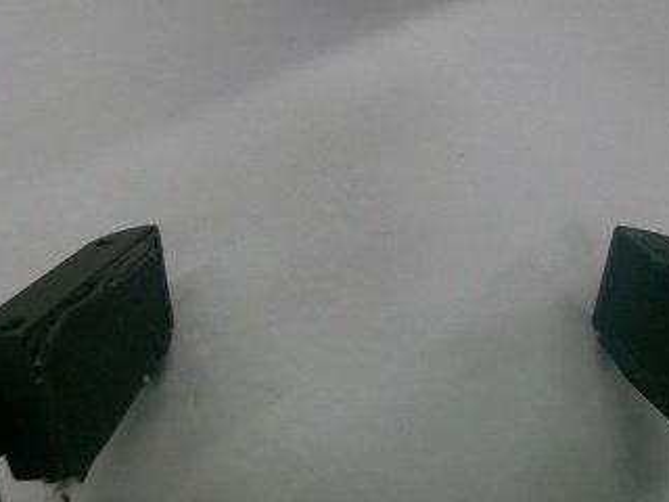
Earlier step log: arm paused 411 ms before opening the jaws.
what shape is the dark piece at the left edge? It's a chunky, angular block with a rounded top corner at its far end.
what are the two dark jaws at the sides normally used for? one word Gripping
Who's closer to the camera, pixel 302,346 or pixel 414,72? Pixel 302,346
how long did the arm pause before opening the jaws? It paused for 411 ms.
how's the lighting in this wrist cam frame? It's dim and soft, with faint shadows on the pale surface.
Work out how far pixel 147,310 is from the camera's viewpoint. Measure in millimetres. 82mm
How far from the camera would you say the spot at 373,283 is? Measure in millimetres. 104mm
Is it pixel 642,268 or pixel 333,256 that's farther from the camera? Pixel 333,256
